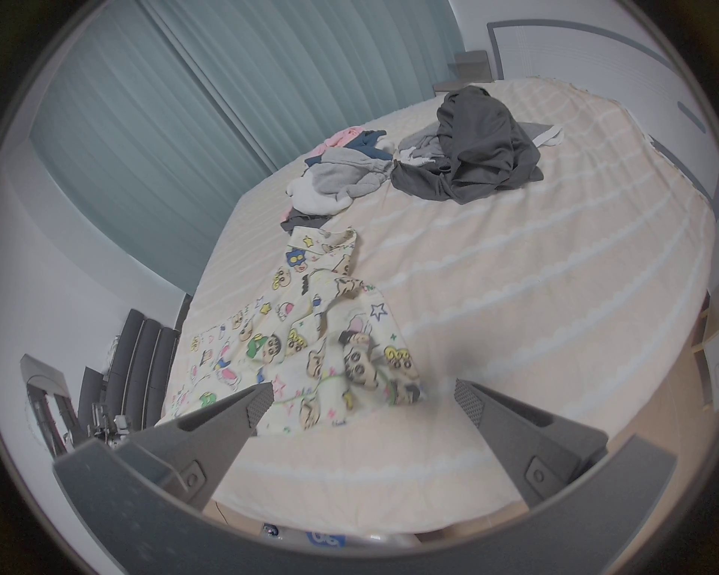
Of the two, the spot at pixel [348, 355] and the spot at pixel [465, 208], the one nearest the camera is the spot at pixel [348, 355].
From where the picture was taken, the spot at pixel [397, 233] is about 33.3 cm away.
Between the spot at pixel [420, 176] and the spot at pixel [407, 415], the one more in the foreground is the spot at pixel [407, 415].
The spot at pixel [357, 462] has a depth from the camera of 17.0 cm.
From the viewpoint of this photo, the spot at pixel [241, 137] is 96.6 cm away.
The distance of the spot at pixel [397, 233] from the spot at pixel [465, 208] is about 13.0 cm.
